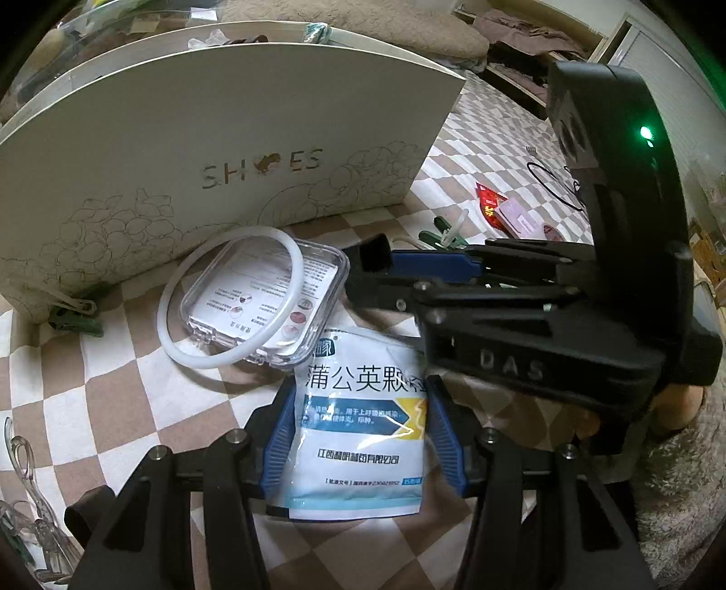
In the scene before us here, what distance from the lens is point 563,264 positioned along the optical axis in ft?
0.348

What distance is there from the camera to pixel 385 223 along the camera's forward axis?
0.196 m

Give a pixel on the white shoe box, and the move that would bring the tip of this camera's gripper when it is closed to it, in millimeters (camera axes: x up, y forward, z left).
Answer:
[227, 136], offset (110, -38, 57)

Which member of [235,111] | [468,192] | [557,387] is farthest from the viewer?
[468,192]

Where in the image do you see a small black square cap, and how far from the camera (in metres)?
(370, 252), 0.143 metres

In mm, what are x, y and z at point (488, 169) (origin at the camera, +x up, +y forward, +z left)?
(193, 315, -174)

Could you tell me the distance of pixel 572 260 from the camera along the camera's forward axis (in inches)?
4.20

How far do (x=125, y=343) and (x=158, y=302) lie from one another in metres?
0.029

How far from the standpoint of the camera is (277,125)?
4.00 inches

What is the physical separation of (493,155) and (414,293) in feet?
1.287

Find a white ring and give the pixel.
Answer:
(173, 336)

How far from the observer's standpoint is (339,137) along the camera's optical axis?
12.6 centimetres

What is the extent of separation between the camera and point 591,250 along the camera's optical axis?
109mm

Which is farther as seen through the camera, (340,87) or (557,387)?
(340,87)

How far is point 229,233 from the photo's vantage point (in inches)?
5.42

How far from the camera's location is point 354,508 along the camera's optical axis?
0.091 m

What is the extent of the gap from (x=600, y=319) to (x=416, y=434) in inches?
3.26

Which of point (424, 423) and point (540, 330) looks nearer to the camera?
point (540, 330)

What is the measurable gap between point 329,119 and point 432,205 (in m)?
0.135

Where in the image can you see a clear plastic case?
[268,304]

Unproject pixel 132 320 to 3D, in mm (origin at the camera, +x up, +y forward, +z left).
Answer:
(-5, 111, 121)
